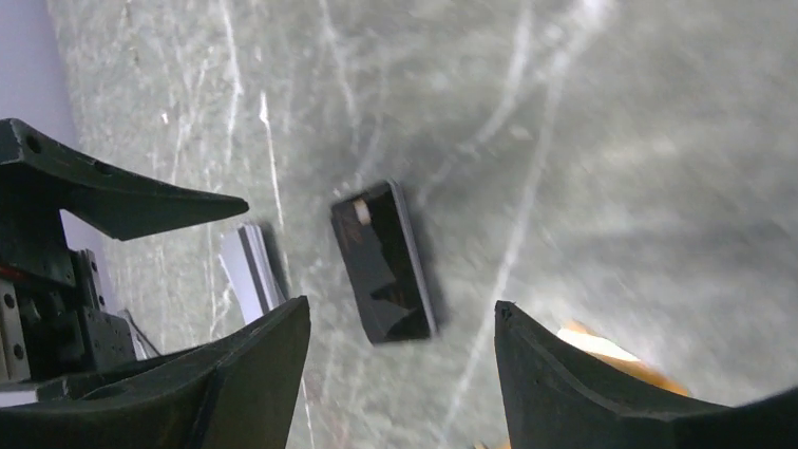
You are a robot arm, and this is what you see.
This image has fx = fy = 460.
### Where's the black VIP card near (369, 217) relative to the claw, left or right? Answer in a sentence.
The side of the gripper that the black VIP card near (369, 217) is on is the left.

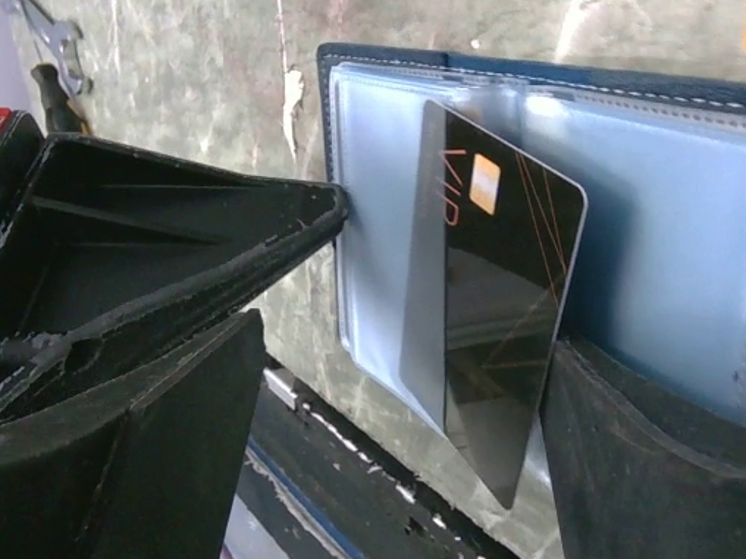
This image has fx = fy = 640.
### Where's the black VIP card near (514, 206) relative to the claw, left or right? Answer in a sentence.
The side of the gripper that the black VIP card near (514, 206) is on is the right.

